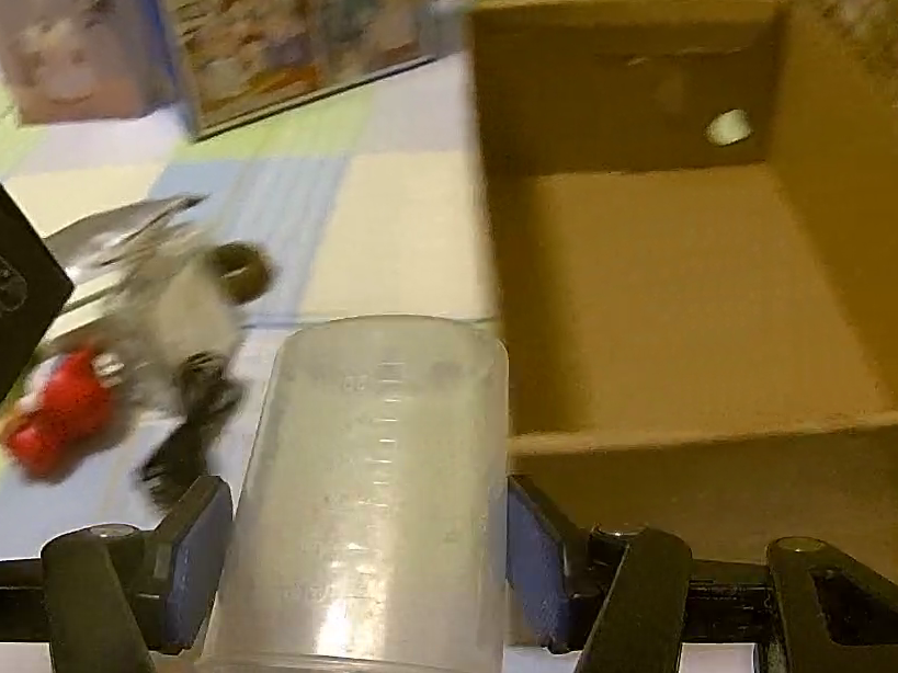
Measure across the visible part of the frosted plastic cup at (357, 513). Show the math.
Real size ≈ 4.2 cm
Edge pixels: (238, 512), (504, 516)
Size in pixels = √((504 − 238)² + (516 − 512)²) = 266 px
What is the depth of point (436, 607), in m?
0.112
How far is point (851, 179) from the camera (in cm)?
39.6
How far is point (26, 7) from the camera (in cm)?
62.3
